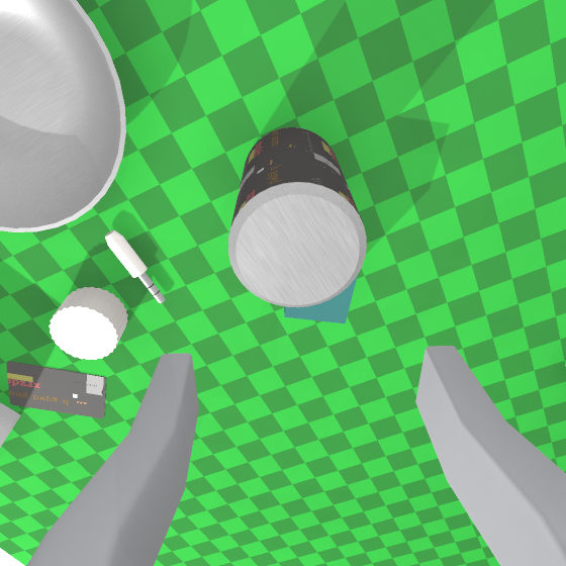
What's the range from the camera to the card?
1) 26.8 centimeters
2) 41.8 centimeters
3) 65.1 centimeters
2) 41.8 centimeters
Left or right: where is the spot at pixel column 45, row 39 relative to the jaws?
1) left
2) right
1) left
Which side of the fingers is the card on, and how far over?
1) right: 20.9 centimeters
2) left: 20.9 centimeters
2) left: 20.9 centimeters
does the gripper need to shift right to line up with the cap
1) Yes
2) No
2) No
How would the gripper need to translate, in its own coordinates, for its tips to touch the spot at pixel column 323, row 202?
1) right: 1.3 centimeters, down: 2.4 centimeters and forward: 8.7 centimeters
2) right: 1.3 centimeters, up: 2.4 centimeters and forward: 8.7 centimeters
2) right: 1.3 centimeters, up: 2.4 centimeters and forward: 8.7 centimeters
